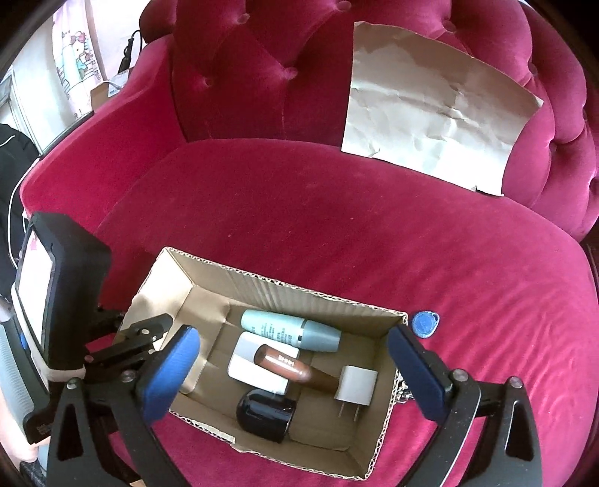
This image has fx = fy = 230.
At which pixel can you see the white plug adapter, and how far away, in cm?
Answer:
column 356, row 386, 15.2cm
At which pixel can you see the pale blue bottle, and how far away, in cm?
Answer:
column 288, row 330, 18.1cm
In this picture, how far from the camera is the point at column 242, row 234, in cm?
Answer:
Estimated at 27.0cm.
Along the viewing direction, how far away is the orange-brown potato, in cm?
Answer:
I don't see an orange-brown potato.
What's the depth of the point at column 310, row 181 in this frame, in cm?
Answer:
Depth: 31.0cm.
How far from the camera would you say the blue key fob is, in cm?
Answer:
The camera is 19.3cm from the blue key fob.
